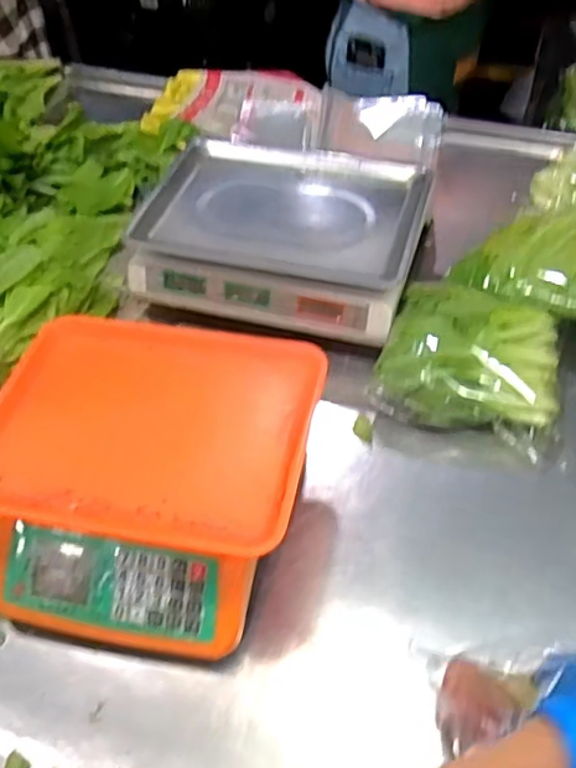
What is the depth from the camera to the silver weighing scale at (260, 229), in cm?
88.5
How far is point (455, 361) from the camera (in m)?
0.741
